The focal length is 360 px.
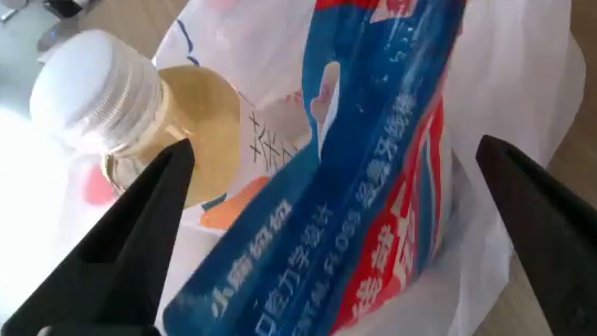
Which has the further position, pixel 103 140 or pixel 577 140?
pixel 577 140

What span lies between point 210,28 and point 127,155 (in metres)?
0.08

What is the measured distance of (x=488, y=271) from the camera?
0.18 m

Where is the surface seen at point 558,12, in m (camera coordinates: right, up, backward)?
(0.120, 0.072, -0.162)

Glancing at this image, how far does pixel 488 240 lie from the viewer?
186 mm

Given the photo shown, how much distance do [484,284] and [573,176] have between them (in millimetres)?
78

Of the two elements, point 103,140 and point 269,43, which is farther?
point 269,43

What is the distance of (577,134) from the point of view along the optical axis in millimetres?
200

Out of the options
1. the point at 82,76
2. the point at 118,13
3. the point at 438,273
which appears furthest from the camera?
the point at 118,13

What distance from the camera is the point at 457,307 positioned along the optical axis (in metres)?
0.19

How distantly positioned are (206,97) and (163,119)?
0.02 meters

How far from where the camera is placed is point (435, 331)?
0.19 meters

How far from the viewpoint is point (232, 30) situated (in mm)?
178

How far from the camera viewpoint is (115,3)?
44.4 cm

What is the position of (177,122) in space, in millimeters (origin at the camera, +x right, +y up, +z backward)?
(-47, 18, -141)

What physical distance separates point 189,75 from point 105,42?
1.51 inches

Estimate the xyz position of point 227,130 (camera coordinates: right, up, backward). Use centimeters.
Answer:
(-3.0, 1.6, -15.3)

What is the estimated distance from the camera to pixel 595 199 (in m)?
0.18

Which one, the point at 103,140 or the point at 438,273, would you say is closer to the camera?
the point at 103,140

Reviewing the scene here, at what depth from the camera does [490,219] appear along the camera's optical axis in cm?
18.7

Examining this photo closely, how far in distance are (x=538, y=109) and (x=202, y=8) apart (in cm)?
17.0

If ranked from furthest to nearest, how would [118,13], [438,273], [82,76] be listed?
[118,13] → [438,273] → [82,76]
